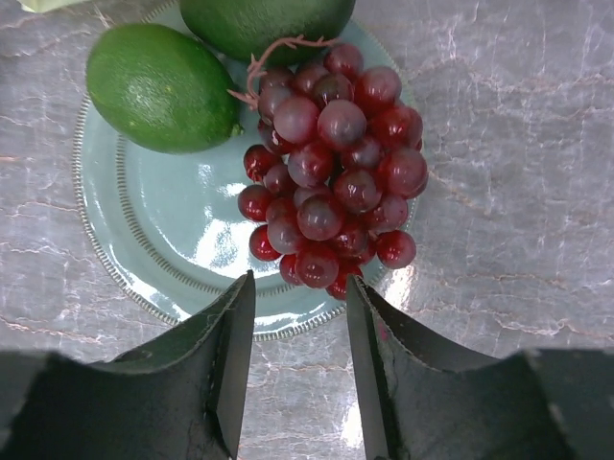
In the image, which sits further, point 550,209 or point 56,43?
point 56,43

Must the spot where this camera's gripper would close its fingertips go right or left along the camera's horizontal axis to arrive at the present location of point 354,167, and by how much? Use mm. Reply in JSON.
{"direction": "right", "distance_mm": 23}

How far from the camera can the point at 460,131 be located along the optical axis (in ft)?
0.760

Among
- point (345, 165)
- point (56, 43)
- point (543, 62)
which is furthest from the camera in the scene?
point (56, 43)

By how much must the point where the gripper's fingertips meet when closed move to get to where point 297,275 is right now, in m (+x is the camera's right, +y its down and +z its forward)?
(-0.002, 0.000, 0.025)

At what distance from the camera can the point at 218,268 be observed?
24.4cm

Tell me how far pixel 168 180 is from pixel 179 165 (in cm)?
1.3

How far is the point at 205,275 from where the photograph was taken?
0.802ft

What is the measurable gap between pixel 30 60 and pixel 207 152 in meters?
0.154

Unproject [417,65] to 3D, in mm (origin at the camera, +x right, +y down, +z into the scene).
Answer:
(70, -104, 234)

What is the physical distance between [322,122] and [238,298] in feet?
0.271

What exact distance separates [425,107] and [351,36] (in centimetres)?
6.2

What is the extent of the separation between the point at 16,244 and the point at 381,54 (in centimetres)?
28.6

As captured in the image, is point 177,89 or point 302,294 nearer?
point 177,89

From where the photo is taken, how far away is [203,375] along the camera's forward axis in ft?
0.231

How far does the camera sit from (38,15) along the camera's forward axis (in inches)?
10.42

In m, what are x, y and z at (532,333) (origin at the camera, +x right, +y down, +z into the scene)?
(0.141, 0.064, 0.231)

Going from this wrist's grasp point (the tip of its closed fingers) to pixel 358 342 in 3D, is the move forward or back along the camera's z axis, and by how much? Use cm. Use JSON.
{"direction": "back", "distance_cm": 3.6}

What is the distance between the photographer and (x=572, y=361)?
3.3cm

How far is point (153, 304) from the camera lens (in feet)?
0.795

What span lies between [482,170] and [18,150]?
12.65 inches

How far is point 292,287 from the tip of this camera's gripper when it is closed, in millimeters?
85

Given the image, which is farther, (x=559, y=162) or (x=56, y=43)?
(x=56, y=43)

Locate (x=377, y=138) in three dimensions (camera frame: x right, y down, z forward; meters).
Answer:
(0.032, -0.041, 0.166)

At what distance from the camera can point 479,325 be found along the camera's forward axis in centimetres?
23.4

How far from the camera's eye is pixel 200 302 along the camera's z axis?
0.792 ft

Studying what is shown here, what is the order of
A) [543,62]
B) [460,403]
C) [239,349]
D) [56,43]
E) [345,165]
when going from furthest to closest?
[56,43]
[543,62]
[345,165]
[239,349]
[460,403]
